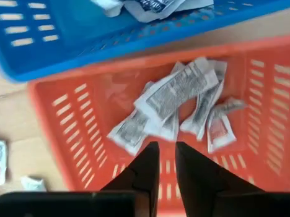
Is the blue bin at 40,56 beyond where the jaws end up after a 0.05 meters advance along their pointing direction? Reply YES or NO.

NO.

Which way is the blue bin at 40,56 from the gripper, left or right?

Left.

